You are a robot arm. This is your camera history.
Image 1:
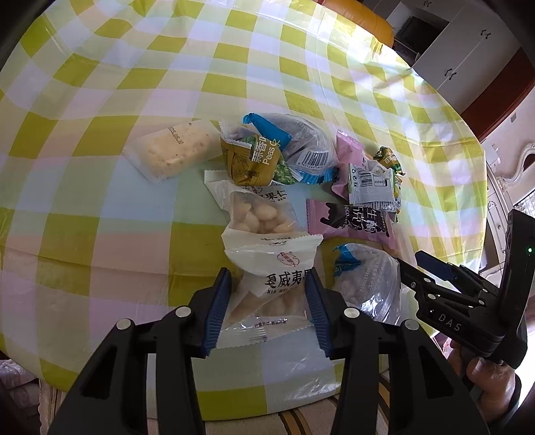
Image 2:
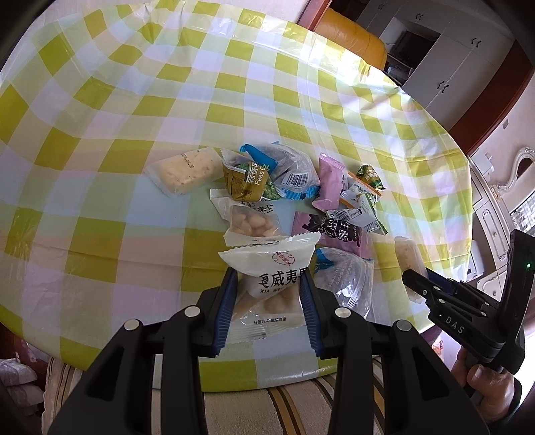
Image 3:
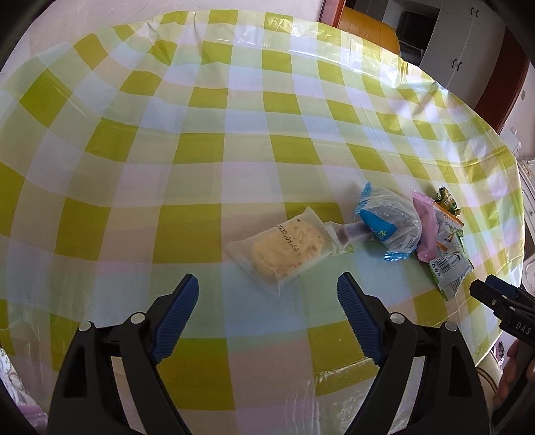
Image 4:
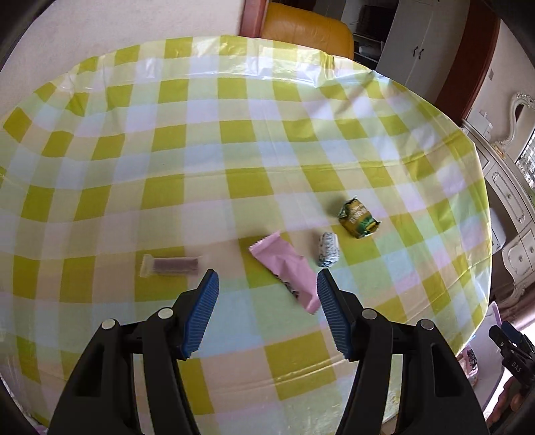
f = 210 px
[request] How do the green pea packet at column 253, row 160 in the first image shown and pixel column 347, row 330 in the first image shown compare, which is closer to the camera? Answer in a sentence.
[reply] It's pixel column 347, row 330 in the first image shown.
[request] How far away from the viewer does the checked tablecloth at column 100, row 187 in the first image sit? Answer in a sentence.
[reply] I'd say 4.6 in.
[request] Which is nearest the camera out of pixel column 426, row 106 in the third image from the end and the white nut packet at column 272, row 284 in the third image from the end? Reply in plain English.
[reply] Looks like the white nut packet at column 272, row 284 in the third image from the end.
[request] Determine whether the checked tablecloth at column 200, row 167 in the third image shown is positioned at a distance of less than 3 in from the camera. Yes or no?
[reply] no
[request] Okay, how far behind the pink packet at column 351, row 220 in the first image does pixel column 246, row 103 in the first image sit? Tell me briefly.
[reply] Approximately 2.4 in.
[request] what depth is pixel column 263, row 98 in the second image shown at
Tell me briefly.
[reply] Close to 13.0 in.
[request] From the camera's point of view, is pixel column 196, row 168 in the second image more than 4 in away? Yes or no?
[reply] yes
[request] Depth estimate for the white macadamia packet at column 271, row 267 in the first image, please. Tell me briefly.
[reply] Roughly 4.0 in.
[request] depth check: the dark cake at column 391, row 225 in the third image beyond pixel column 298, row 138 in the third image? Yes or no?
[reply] no
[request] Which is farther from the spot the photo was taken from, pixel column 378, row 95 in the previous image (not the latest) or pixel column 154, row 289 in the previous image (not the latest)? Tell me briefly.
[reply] Pixel column 378, row 95 in the previous image (not the latest).
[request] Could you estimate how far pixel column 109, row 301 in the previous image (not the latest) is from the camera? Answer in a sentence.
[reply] It's roughly 4.5 in from the lens.
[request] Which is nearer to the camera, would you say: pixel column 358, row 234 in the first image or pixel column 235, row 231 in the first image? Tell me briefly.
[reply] Pixel column 235, row 231 in the first image, it seems.
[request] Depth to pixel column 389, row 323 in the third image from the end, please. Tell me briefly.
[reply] About 7.7 in.
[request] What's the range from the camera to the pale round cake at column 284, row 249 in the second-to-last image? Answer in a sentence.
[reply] The depth is 5.6 in.
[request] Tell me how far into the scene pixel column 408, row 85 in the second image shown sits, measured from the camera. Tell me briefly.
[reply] Estimated at 58.4 in.
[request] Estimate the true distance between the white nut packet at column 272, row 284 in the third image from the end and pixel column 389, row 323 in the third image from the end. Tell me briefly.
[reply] Around 7.4 in, point to point.
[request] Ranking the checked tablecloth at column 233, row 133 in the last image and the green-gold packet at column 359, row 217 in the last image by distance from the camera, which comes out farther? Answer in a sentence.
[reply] The checked tablecloth is further.
